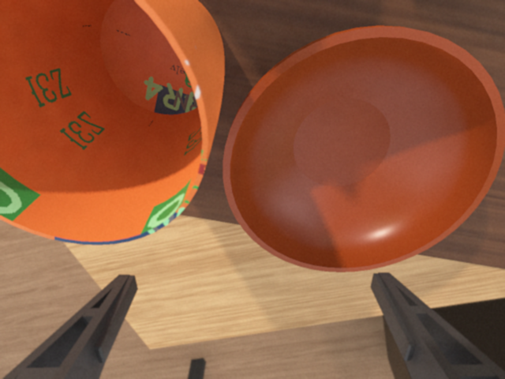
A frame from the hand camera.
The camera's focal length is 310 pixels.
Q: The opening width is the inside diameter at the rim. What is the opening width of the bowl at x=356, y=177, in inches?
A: approx. 5.3 inches
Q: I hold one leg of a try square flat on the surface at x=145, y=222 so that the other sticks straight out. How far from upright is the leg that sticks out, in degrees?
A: approx. 89 deg
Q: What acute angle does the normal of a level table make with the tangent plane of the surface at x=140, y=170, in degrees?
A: approx. 4 deg
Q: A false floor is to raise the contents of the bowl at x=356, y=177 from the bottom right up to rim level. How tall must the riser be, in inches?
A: approx. 1.6 inches
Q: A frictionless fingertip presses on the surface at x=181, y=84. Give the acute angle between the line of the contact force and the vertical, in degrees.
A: approx. 0 deg
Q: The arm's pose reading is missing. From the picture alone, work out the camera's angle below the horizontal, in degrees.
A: approx. 58 deg
